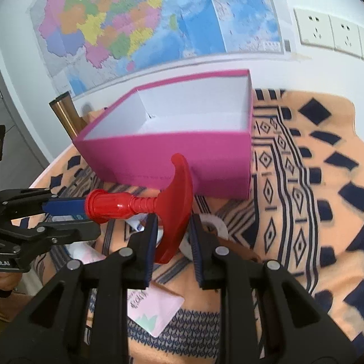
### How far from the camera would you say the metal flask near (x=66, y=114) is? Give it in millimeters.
Looks like 450 millimeters.

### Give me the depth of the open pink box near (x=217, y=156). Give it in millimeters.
176 millimeters, roughly.

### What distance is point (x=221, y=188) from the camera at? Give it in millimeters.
213 millimeters, roughly.

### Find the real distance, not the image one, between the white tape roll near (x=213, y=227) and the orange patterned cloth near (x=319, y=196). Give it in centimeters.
Roughly 15.2 centimeters in a straight line.

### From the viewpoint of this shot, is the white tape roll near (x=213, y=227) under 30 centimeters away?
yes

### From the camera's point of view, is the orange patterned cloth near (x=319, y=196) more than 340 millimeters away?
no

